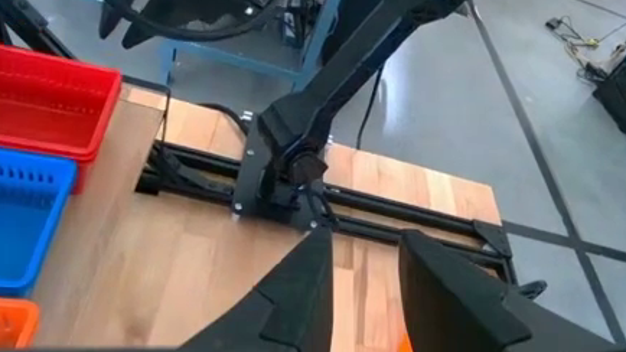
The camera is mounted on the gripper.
Between the spot at <333, 61> and the spot at <468, 67>, the one closer to the camera is the spot at <333, 61>.
The z-distance from the camera to the spot at <305, 71> is 201.2 centimetres.
Looking at the spot at <367, 220> and the spot at <101, 212>, the one further back is the spot at <367, 220>.
Along the camera's viewing axis, the spot at <470, 214> is 77.6 centimetres out.
